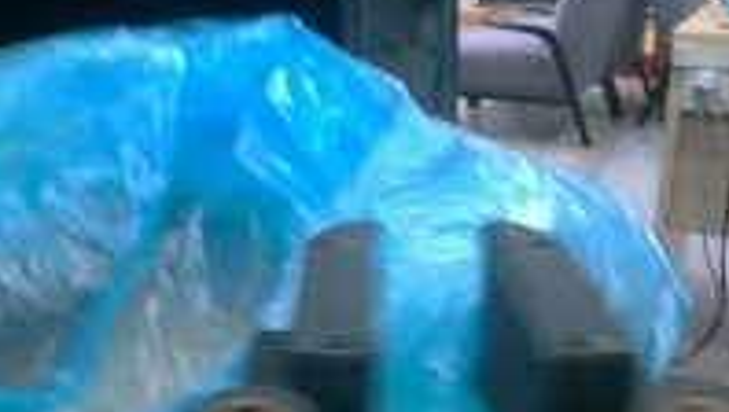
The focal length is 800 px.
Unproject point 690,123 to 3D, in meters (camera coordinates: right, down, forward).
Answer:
(0.646, -0.163, 1.592)

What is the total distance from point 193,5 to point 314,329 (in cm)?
154.7

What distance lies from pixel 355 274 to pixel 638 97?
14.013ft

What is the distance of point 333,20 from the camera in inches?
60.75

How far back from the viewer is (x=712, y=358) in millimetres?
1819

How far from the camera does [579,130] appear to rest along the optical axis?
352.1 centimetres

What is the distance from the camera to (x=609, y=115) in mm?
3901

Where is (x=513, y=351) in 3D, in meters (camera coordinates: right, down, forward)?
(0.016, 0.016, 0.087)

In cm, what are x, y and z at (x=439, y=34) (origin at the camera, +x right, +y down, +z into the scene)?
(18.9, -42.5, 201.5)

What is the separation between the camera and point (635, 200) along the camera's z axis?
2.812 metres

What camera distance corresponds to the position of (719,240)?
1685mm

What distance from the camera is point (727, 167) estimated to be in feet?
5.184

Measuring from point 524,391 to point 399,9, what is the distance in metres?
1.782

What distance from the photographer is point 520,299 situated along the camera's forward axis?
3.49 inches

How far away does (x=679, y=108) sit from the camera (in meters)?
1.599
